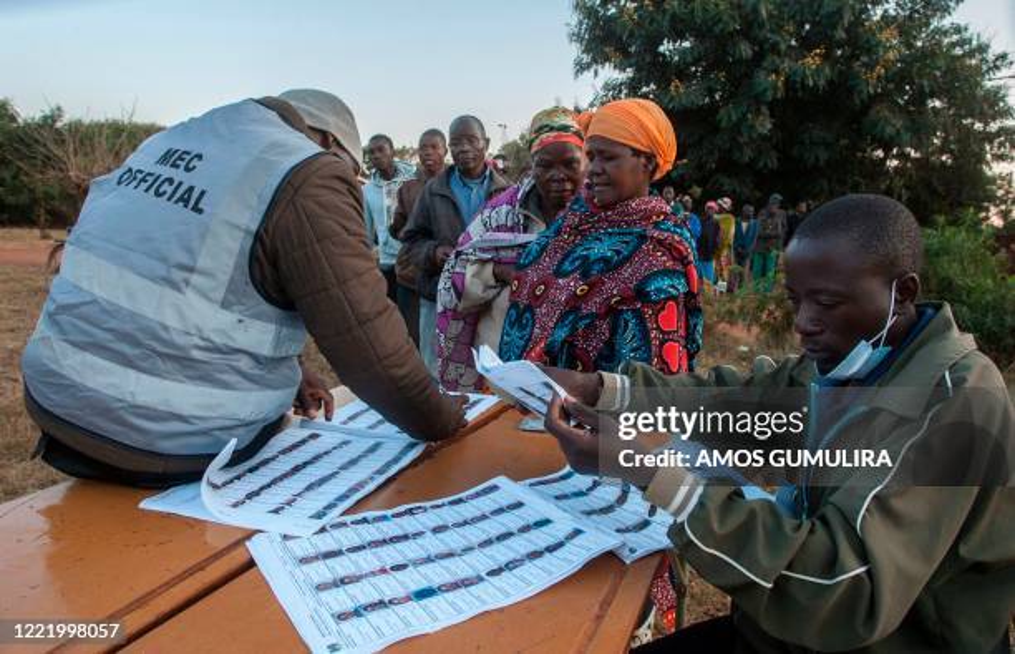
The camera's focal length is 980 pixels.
Measured from the camera, the farther of the orange head wrap seen at (636, 130) and point (334, 336) is the orange head wrap seen at (636, 130).
The depth of the white face mask seen at (866, 352) is 1.55 m.
The range offset of the man wearing mec official vest seen at (218, 299) beyond point (974, 545) is 0.26 m.
Relative to the camera, point (461, 292) sits at a depth of 2.95 m.
Point (974, 545) lies at a distance from the man wearing mec official vest seen at (218, 299) of about 1.25 m.
The distance from the camera to point (592, 337) is 2.30 m.
The direct distance between the white face mask seen at (866, 352) and point (461, 292) works out to 1.57 m.
Taking depth into account, the orange head wrap seen at (636, 130) and point (334, 336) are 0.96 m apart.
